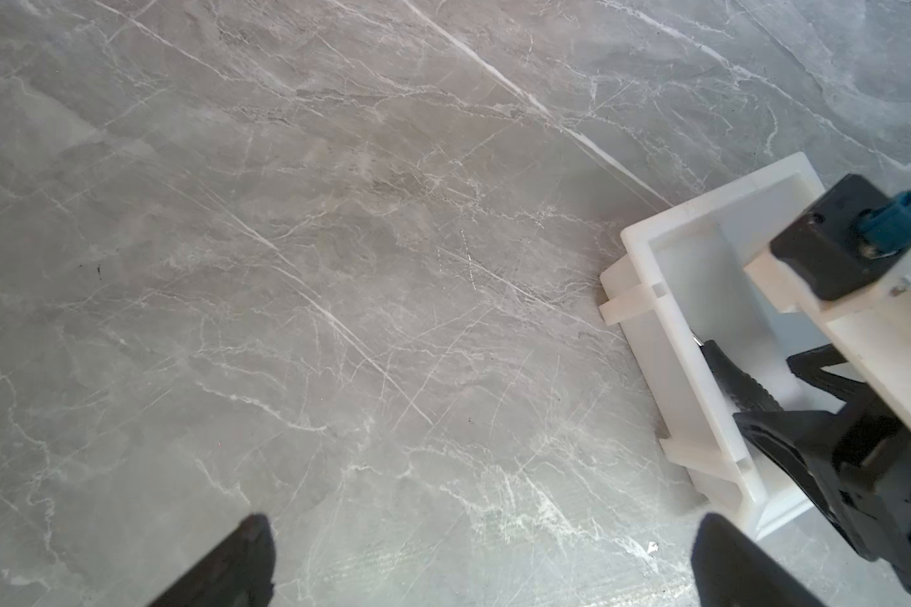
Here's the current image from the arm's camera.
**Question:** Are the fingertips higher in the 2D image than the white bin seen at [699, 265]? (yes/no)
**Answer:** No

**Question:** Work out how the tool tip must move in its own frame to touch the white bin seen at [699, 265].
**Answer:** 0.155 metres to the right, 0.038 metres down, 0.228 metres forward

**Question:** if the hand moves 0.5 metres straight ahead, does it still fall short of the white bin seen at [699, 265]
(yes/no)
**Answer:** No

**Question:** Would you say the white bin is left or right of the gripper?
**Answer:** right

